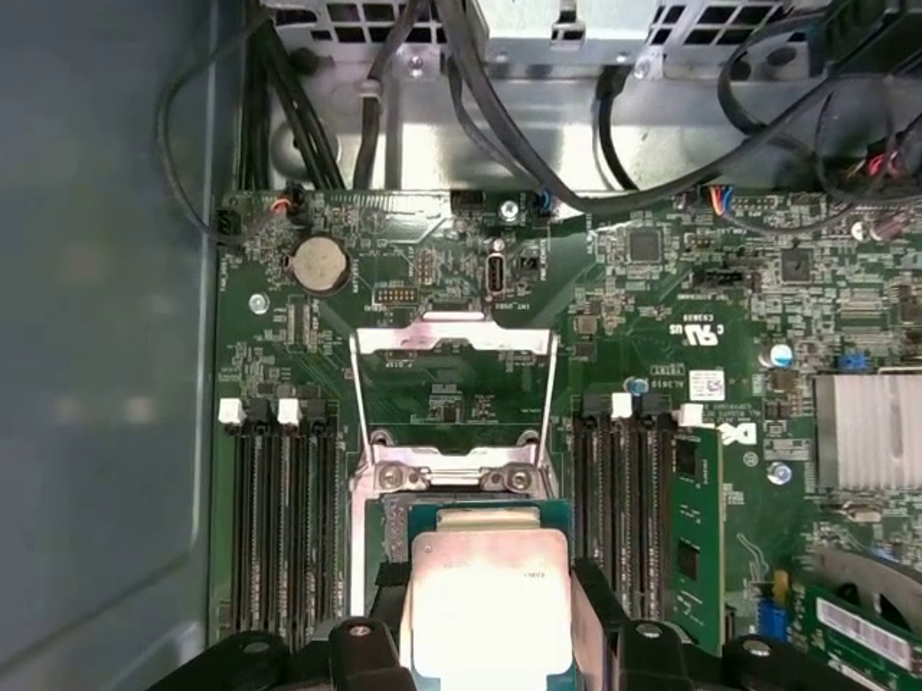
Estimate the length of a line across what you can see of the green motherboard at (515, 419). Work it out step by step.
Physical size ≈ 20.7 cm
Edge pixels: (246, 415), (814, 425)
Size in the image = √((814 - 246)² + (425 - 415)²) = 568 px
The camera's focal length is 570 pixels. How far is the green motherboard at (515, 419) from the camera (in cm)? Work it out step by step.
Depth = focal length × physical size / size in the image = 570 × 20.7 / 568 = 20.8 cm
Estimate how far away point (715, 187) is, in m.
0.201
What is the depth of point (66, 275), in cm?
13.6
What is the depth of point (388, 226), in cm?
21.8
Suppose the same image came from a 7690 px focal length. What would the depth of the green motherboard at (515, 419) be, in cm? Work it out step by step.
Depth = focal length × physical size / size in the image = 7690 × 20.7 / 568 = 280.3 cm
